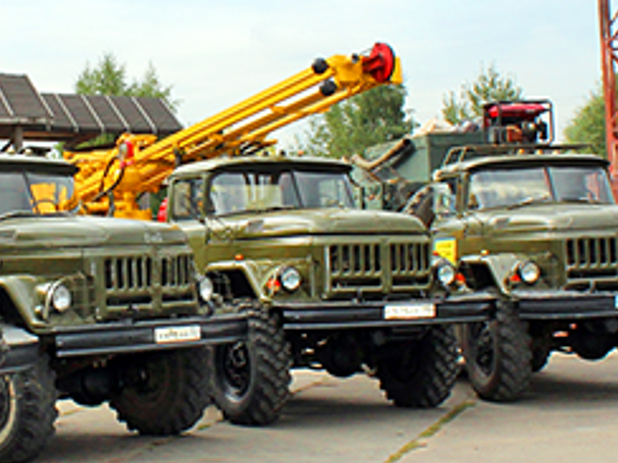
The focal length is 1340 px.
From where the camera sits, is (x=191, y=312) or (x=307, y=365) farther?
(x=307, y=365)

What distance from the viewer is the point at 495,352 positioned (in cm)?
1224

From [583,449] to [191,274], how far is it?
303 cm

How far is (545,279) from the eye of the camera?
40.5 feet

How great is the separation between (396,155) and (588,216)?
8.19m

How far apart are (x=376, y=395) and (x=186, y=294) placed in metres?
3.98

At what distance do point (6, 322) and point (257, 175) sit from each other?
3539 mm

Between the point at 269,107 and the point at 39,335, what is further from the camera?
the point at 269,107

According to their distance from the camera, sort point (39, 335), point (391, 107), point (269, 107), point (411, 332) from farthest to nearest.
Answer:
point (391, 107) > point (269, 107) > point (411, 332) > point (39, 335)

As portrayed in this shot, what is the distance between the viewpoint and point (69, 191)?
33.7 feet

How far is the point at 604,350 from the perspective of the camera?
43.5 ft

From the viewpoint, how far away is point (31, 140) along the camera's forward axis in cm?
2325

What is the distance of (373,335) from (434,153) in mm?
10171

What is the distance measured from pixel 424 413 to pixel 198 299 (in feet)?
8.34

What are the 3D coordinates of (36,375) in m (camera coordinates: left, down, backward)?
(1.80, 0.96, -8.76)

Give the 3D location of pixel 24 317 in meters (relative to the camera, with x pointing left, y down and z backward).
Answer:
(1.89, 0.57, -8.80)

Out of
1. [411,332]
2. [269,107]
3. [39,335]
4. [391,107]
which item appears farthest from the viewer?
[391,107]

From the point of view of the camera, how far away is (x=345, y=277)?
36.4ft

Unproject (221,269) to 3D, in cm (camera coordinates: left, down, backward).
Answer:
(74, 32, -1129)

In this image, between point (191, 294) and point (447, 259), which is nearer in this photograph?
point (191, 294)

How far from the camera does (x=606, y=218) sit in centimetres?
1245

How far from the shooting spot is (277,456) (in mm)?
9387

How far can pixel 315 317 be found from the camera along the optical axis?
10708mm
